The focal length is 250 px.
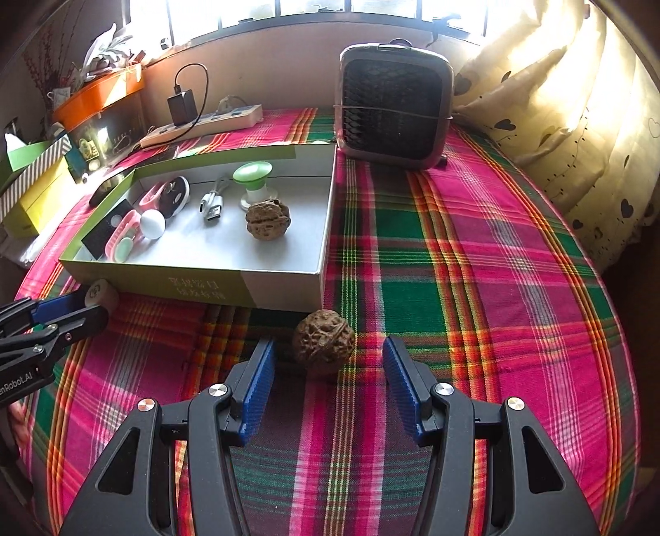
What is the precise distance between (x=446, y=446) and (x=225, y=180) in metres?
0.26

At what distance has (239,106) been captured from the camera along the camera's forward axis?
396 mm

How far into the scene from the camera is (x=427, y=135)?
0.20 metres

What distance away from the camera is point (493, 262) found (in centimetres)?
16.1

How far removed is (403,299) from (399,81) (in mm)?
191

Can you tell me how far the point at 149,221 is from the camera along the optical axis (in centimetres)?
16.8

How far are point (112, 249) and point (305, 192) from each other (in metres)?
0.18

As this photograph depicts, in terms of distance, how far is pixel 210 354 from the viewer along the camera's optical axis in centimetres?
12.4

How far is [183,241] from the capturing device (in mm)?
179

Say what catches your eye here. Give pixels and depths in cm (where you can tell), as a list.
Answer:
- USB cable (212, 204)
- green-walled cardboard box (197, 289): 12.8 cm
- green-topped knob (252, 177): 17.5 cm
- dark-grilled heater (394, 109): 19.3 cm
- loose walnut (323, 346): 10.4 cm

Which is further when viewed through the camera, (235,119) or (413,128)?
(235,119)

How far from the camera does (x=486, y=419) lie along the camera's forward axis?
0.06m

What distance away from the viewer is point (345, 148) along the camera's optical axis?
242 millimetres

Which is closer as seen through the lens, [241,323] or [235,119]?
[241,323]

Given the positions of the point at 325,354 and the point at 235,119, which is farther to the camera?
the point at 235,119

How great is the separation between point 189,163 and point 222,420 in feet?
0.80

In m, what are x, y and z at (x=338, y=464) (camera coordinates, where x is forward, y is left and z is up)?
(0.091, -0.004, -0.083)

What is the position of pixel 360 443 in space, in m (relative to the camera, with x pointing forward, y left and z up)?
(0.097, -0.015, -0.075)
